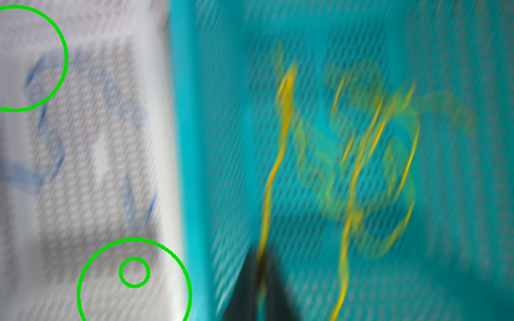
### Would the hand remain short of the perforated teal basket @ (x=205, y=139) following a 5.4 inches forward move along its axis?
no

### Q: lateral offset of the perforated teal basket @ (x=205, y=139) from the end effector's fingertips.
My estimate is 1.5 inches left.

